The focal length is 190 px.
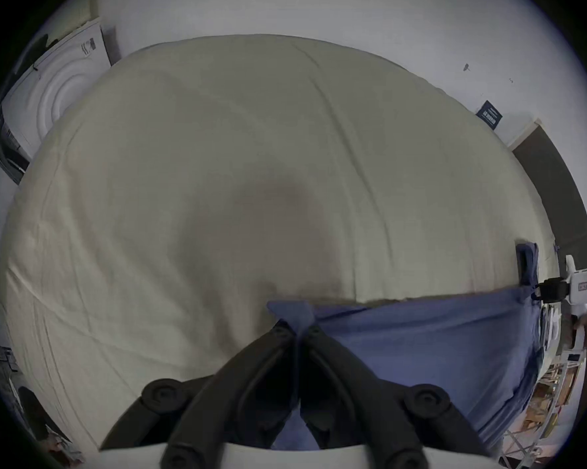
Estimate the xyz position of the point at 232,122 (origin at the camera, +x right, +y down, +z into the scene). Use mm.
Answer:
(-60, -110, 157)

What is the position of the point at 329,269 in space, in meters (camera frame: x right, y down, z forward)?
(0.023, 0.023, 0.119)

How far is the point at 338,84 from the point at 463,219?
25.9 cm

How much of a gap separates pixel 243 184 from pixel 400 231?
0.421 ft

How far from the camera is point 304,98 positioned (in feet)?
0.619

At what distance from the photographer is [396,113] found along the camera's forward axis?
219 millimetres

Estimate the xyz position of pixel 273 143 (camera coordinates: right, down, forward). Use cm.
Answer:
(-1.7, -7.9, 15.1)

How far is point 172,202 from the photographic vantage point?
4.72 inches

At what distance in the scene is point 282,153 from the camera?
0.148 meters

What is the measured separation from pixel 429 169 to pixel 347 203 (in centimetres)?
13.7

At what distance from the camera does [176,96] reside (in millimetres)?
172

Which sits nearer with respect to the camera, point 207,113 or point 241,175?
point 241,175

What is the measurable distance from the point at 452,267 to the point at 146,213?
26.7cm

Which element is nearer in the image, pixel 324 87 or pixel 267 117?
pixel 267 117

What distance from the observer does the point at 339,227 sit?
0.130 meters

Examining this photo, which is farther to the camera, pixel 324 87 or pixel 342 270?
pixel 324 87

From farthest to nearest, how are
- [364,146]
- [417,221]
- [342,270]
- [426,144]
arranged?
[426,144] > [364,146] > [417,221] > [342,270]

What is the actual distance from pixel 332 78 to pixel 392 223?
0.265m

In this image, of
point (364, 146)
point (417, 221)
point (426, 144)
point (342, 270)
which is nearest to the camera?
point (342, 270)

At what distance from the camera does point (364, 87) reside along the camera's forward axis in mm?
237

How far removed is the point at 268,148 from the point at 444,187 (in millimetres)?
203

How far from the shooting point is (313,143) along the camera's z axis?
15.8 cm

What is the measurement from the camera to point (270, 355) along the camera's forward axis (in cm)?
6.9
